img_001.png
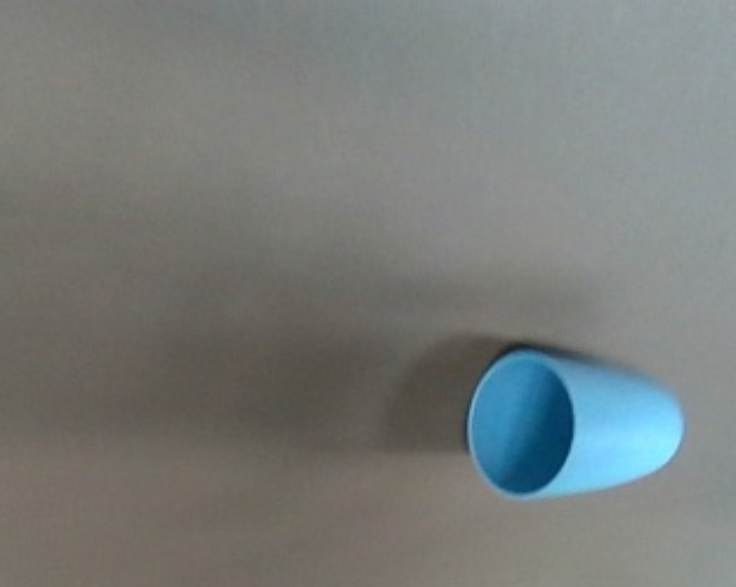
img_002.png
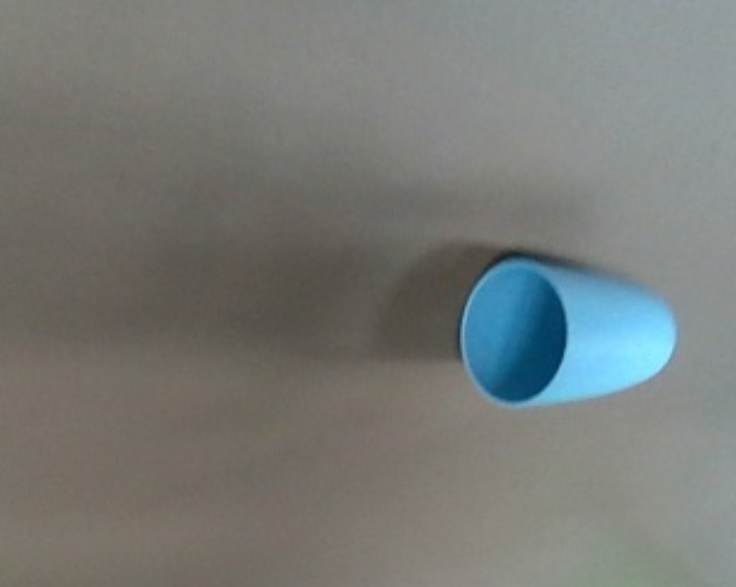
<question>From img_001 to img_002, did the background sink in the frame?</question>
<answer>no</answer>
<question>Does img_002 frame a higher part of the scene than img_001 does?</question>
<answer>no</answer>
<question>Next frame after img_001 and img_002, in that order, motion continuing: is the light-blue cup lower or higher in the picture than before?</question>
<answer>higher</answer>
